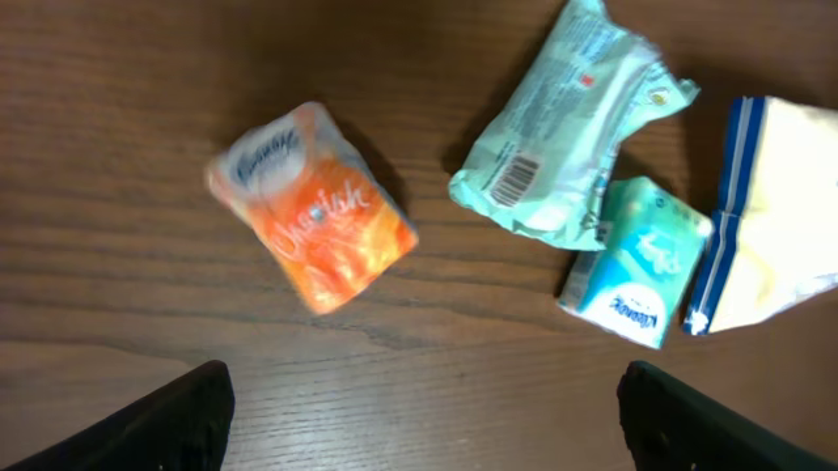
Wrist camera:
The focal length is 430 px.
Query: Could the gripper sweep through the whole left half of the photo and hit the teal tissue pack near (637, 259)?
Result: no
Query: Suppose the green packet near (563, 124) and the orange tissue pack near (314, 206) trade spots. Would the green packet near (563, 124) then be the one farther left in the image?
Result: yes
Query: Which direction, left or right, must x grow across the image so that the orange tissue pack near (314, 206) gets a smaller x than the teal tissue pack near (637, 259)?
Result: right
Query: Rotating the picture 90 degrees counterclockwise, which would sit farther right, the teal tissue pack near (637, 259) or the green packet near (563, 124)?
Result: the teal tissue pack
